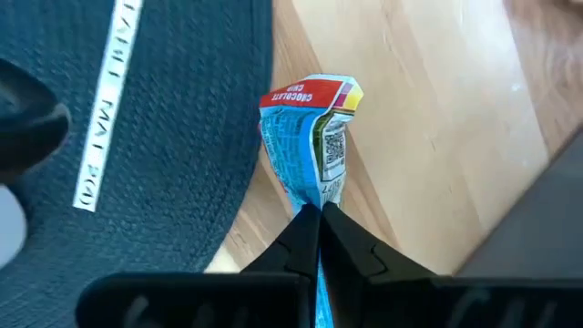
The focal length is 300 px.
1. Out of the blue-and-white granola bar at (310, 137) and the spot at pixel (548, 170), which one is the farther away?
The spot at pixel (548, 170).
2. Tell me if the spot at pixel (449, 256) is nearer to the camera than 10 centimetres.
No.
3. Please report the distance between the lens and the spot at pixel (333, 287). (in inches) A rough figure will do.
About 3 inches.
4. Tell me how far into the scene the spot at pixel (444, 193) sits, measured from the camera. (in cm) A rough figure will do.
About 15 centimetres.
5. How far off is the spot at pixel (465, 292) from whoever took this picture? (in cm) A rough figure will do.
About 3 centimetres.
